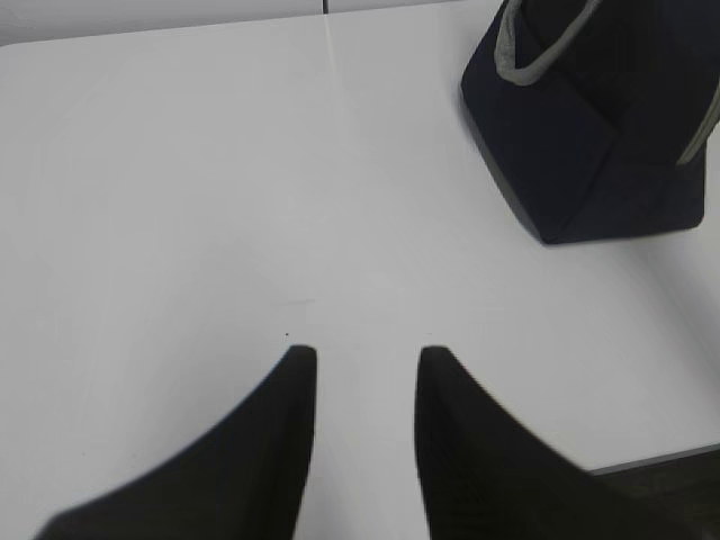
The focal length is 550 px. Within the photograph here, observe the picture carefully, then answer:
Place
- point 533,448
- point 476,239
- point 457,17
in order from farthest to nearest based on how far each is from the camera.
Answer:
point 457,17 > point 476,239 > point 533,448

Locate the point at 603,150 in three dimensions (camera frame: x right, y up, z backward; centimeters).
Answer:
(17.2, 7.1, -39.3)

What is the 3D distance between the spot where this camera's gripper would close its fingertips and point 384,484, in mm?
242

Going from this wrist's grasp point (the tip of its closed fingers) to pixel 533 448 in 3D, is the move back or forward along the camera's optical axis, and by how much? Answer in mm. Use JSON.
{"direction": "back", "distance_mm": 41}

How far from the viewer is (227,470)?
6.9 centimetres

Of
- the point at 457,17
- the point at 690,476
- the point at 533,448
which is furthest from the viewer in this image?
the point at 457,17

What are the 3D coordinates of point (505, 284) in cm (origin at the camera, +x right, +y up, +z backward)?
(11.3, -2.6, -43.2)

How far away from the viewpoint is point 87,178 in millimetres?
521

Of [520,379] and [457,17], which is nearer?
[520,379]

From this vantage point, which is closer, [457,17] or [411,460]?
[411,460]

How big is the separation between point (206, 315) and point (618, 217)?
0.328 metres

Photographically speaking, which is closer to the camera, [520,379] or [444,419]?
[444,419]

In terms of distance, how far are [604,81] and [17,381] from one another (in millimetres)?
454

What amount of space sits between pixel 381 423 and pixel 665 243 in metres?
0.278

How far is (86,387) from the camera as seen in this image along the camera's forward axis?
382 millimetres

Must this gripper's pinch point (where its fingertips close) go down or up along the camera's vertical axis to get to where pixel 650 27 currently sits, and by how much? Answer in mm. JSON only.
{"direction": "up", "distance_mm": 168}

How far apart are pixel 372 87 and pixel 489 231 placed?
23.7cm

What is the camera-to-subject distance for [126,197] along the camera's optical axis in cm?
50.3

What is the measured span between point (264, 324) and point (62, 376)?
142mm

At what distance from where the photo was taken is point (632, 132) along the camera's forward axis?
383 millimetres

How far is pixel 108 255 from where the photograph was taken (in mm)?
459

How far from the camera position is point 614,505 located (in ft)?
0.209

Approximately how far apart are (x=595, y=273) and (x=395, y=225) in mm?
164

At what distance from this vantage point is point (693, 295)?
16.53 inches

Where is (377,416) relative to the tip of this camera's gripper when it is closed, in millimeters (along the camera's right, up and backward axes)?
(9, -77, -243)

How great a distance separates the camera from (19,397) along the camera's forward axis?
0.378m

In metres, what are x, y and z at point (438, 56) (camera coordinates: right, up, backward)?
(0.091, 0.226, -0.648)
